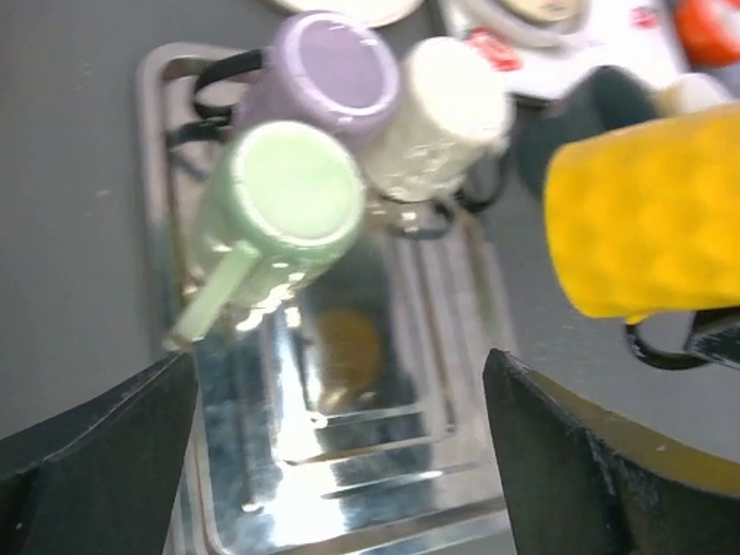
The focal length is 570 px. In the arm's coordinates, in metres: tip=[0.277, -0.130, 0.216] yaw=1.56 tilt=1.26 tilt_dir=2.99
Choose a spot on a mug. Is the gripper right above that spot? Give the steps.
Mug: at (283, 204)
Going straight down, the gripper lands at: (194, 440)
Offset right in the picture ≈ 0.018 m
Offset up in the picture ≈ 0.108 m
Picture right, in the arm's axes = (cos(yaw), sin(yaw)) = (cos(1.56), sin(1.56)) = (0.011, 1.000)
Picture up, in the arm's axes = (-sin(yaw), cos(yaw)) = (-1.000, 0.011)
Move = offset right * picture right + offset up * picture up = 0.018 * (0.011, 1.000) + 0.108 * (-1.000, 0.011) = (-0.108, 0.019) m
Goal = tip + move = (0.277, -0.130) + (-0.108, 0.019) = (0.169, -0.111) m
Length of the move = sqrt((-0.108)^2 + 0.019^2) = 0.110 m
Lined up (within 0.02 m)? 0.110 >= 0.02, so no
